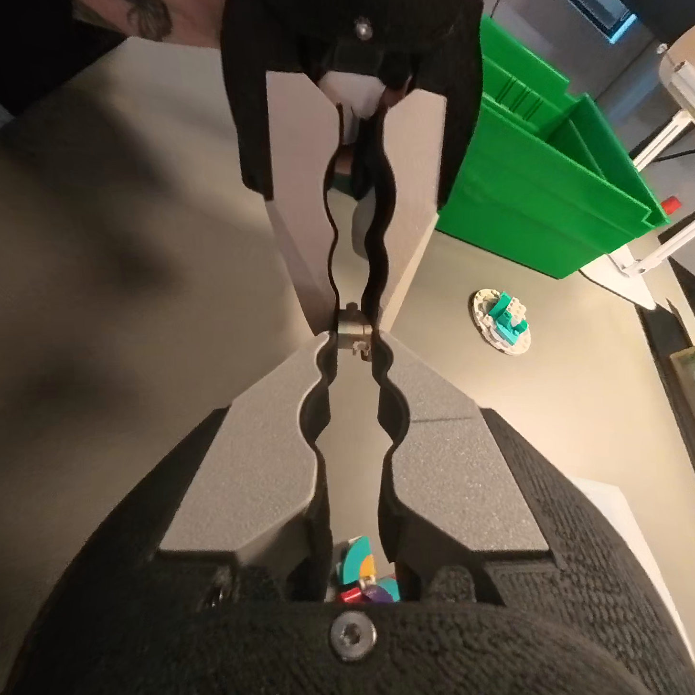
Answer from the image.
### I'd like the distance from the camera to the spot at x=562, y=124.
about 0.470 meters

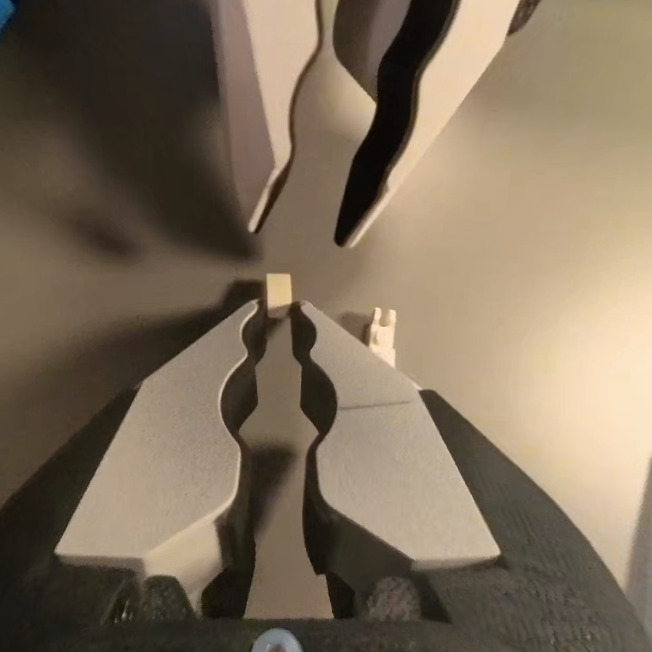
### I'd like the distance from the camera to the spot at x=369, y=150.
about 0.130 meters

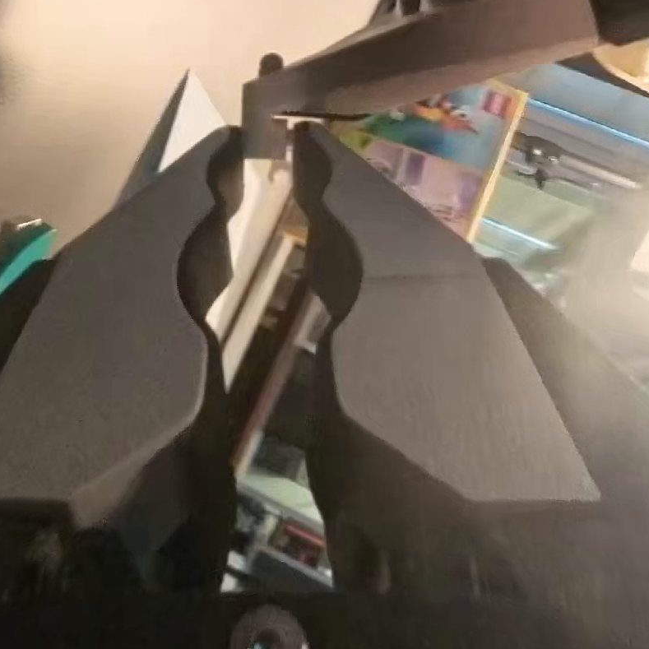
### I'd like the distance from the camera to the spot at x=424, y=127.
about 0.542 meters

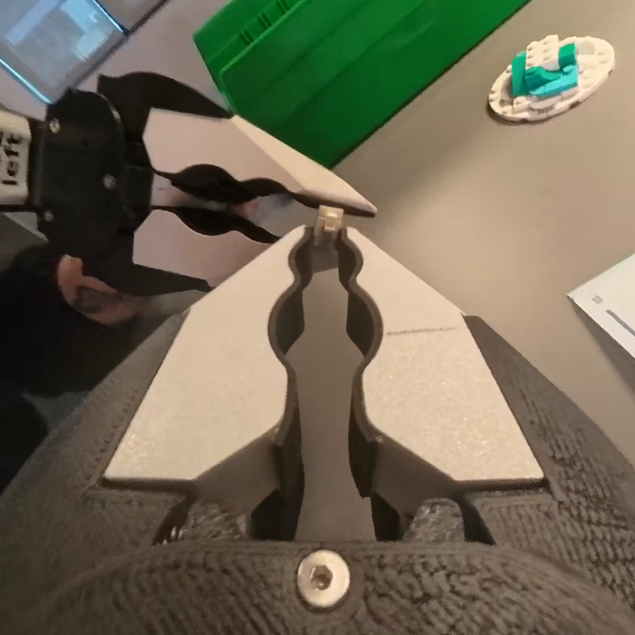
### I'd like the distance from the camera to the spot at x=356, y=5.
about 0.249 meters

